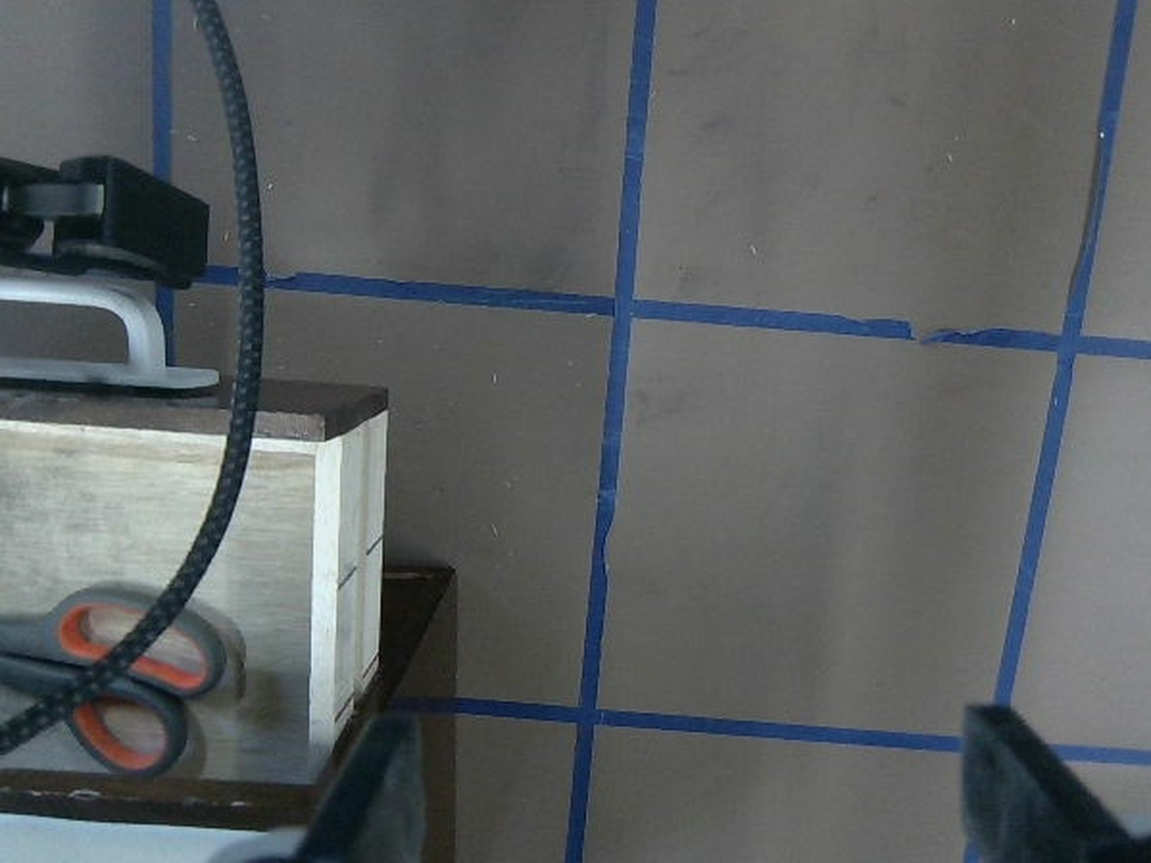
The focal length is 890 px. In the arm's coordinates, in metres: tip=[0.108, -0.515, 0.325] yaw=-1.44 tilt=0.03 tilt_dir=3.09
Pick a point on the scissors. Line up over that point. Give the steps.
Scissors: pixel (135, 729)
Going straight down, the gripper lands at: (649, 428)
Gap right in the picture: about -0.220 m
Gap up in the picture: about -0.099 m
Picture right, in the arm's axes = (cos(yaw), sin(yaw)) = (cos(-1.44), sin(-1.44)) = (0.130, -0.991)
Picture up, in the arm's axes = (-sin(yaw), cos(yaw)) = (0.991, 0.130)
Move = gap right * picture right + gap up * picture up = -0.220 * (0.130, -0.991) + (-0.099) * (0.991, 0.130) = (-0.127, 0.205) m
Target = tip + move = (0.108, -0.515) + (-0.127, 0.205) = (-0.019, -0.310) m
Length of the move = sqrt((-0.127)^2 + 0.205^2) = 0.241 m
Already lined up (within 0.02 m)? 0.241 >= 0.02, so no
